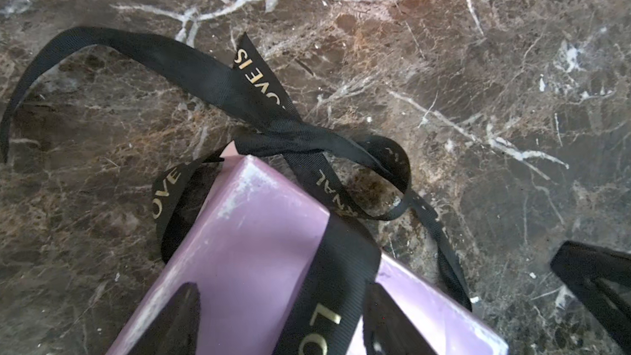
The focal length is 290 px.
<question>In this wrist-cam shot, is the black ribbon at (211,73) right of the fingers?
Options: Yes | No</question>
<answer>No</answer>
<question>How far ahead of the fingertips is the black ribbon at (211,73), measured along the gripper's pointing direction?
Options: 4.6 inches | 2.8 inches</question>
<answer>4.6 inches</answer>
